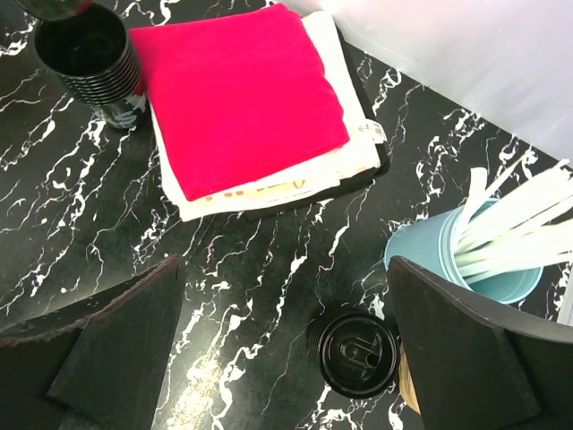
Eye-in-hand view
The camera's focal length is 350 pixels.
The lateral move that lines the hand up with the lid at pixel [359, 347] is 79 mm right.
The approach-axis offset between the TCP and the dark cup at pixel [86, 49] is 318 mm.
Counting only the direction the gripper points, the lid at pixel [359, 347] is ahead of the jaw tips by 60 mm.
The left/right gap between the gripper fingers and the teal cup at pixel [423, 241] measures 153 mm right.
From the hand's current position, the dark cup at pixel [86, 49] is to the left.
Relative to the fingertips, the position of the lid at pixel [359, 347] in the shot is lower.
